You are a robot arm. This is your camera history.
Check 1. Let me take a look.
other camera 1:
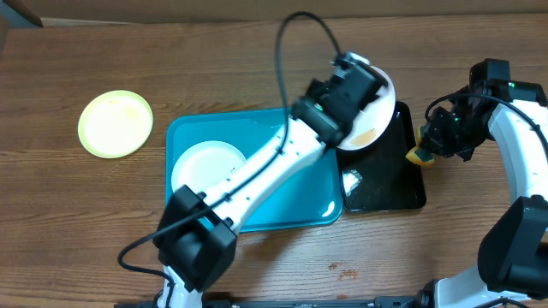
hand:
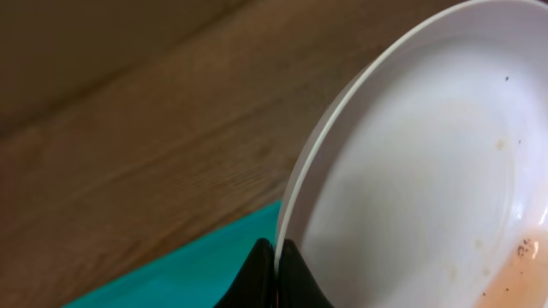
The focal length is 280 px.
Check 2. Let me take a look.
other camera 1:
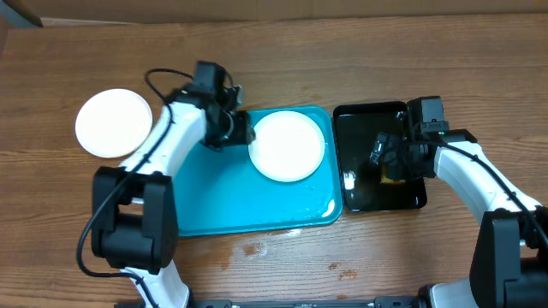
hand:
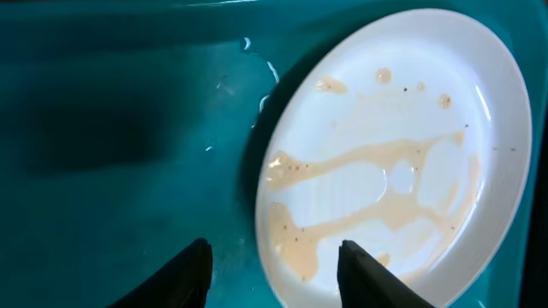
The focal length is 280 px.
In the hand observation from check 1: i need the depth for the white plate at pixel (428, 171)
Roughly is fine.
11 centimetres

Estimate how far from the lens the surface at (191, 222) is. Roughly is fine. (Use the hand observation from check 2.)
14 centimetres

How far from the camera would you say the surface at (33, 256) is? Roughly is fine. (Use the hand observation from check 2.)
12 centimetres

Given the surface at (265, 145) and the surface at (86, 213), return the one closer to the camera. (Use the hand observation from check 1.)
The surface at (265, 145)

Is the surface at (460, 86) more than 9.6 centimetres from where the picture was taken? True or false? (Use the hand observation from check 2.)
True

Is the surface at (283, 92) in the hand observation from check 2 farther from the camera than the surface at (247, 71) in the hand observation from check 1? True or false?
False

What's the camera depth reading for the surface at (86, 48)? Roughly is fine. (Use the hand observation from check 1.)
36 centimetres

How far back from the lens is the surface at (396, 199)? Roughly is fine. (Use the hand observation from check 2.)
17 centimetres

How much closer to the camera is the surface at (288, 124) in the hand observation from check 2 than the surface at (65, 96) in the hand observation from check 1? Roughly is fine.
28 centimetres

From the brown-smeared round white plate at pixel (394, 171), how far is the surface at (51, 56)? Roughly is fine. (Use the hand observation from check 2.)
17 centimetres

